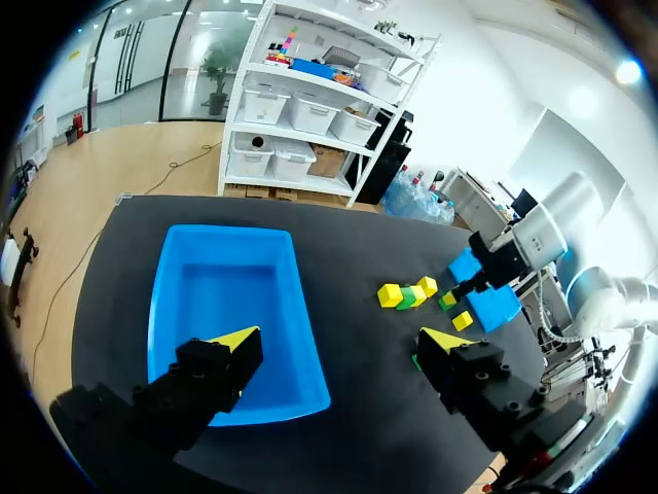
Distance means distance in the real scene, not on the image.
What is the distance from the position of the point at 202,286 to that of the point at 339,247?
25.9 cm

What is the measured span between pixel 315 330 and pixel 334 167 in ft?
5.338

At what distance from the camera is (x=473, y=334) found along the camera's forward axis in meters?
0.405

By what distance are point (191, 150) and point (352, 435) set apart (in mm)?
2250

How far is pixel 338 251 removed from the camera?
16.15 inches

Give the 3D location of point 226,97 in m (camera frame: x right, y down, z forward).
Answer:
(-1.188, -1.632, 1.628)

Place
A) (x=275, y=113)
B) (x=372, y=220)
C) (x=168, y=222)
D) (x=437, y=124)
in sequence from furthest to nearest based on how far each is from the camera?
1. (x=437, y=124)
2. (x=275, y=113)
3. (x=372, y=220)
4. (x=168, y=222)

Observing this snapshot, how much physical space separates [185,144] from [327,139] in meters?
1.476

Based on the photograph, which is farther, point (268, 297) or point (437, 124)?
point (437, 124)

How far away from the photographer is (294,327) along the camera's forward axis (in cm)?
23.8

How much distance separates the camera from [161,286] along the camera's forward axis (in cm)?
17.3

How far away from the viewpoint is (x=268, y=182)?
1.470m

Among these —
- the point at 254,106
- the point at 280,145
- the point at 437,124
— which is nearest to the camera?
the point at 254,106

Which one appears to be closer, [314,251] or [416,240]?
[314,251]

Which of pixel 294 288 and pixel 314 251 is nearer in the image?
pixel 294 288

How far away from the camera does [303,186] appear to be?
1.598 m

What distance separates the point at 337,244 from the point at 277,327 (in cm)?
21.0

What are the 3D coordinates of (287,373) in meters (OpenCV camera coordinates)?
(-0.063, 0.149, 0.230)

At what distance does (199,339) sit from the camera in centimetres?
20.9

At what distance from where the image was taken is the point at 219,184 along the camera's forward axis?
1.328 meters

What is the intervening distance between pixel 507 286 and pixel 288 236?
619 millimetres

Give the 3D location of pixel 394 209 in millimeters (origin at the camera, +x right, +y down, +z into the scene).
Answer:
(523, -399, 1980)

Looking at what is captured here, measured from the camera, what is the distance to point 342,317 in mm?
319
